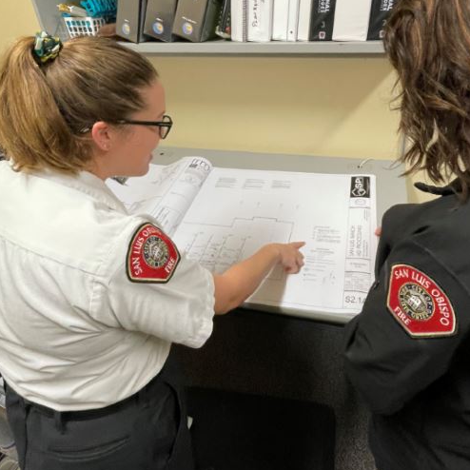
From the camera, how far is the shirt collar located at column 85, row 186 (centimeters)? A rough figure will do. 74 centimetres
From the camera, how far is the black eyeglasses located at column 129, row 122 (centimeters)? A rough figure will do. 77 centimetres
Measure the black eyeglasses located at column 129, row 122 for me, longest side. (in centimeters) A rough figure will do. 16 centimetres
